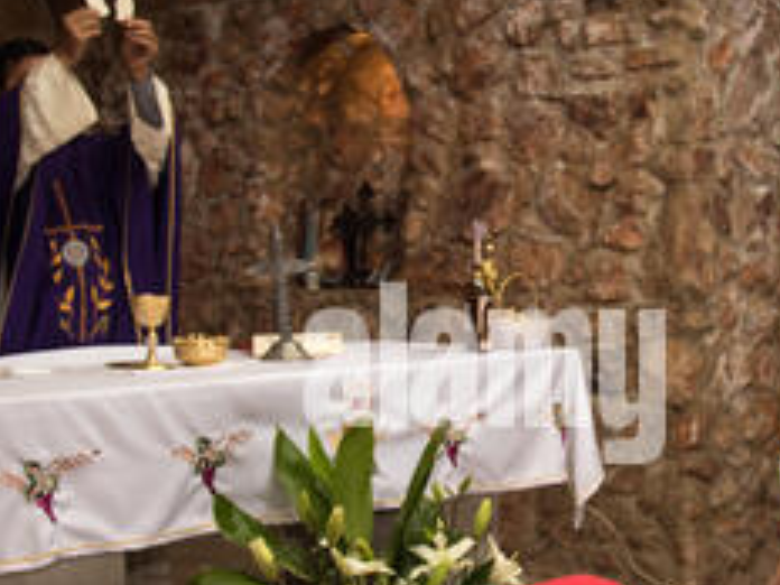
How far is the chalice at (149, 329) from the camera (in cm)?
401.2
